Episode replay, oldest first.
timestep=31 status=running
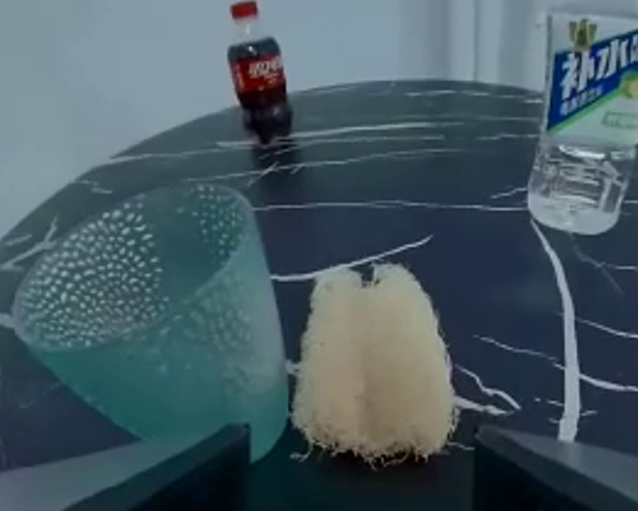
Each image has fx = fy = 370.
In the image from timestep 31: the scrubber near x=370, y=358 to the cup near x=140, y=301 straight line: 9.5cm
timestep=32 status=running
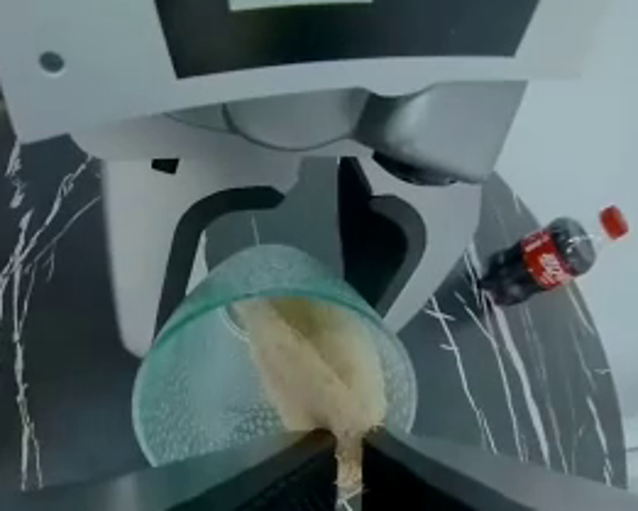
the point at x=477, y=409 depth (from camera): 30.7cm
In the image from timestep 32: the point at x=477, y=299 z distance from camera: 37.3cm
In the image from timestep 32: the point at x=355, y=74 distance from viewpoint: 6.1cm
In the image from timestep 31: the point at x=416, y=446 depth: 12.6cm
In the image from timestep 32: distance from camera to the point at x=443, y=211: 12.3cm
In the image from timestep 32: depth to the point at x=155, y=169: 10.5cm
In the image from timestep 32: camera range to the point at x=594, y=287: 65.5cm
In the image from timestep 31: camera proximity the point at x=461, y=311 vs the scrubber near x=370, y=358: The scrubber near x=370, y=358
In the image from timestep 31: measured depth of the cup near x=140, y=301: 14.3cm
